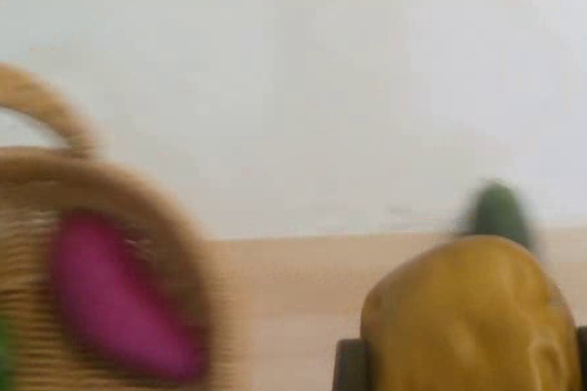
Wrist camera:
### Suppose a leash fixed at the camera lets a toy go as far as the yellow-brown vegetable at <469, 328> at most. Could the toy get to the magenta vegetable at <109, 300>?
no

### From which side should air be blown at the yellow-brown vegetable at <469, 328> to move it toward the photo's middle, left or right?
right

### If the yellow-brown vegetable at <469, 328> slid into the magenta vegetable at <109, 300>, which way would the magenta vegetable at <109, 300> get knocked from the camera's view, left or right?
left

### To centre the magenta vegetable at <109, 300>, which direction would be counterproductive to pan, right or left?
right

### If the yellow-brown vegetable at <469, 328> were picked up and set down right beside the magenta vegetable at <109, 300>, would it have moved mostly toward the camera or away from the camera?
away from the camera

